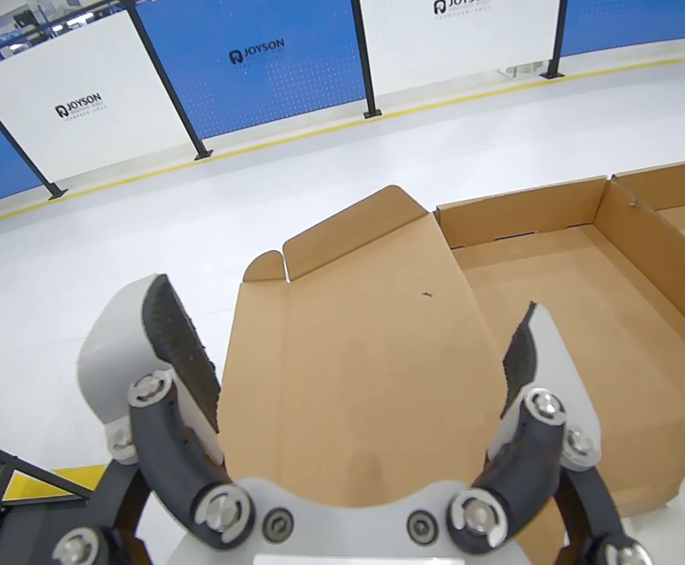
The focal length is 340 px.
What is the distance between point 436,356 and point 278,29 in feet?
9.09

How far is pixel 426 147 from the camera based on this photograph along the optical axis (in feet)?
7.00

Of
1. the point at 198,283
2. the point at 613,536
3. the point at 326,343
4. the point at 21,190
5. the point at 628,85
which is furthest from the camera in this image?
the point at 21,190

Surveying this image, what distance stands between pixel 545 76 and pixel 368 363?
323.8cm

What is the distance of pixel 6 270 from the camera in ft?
6.87

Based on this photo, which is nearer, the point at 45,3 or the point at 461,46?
the point at 461,46

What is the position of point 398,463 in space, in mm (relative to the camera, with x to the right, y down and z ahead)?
(40, 130, 241)

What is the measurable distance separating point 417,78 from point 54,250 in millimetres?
2810

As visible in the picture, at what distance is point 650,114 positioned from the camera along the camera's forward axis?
191.5 cm

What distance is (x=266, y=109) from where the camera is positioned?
8.856 ft

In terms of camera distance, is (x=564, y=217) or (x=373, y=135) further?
(x=373, y=135)

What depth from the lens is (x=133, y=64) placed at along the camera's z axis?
237.3 centimetres

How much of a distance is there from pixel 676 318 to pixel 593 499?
366mm

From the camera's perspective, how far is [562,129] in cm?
197.4

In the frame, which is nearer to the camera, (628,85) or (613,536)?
(613,536)

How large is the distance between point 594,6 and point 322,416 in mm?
3441

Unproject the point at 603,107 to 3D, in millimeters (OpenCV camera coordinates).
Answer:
(1655, -1114, 2078)

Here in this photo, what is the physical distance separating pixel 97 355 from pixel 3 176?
384.7cm

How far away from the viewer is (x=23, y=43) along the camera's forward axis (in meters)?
2.28

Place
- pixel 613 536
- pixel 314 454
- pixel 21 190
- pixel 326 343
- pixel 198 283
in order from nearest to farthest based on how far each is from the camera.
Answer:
pixel 613 536
pixel 314 454
pixel 326 343
pixel 198 283
pixel 21 190

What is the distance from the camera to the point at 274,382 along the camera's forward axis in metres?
0.34

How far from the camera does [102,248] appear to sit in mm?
2041

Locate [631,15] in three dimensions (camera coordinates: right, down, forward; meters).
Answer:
(2.141, -1.990, 2.328)
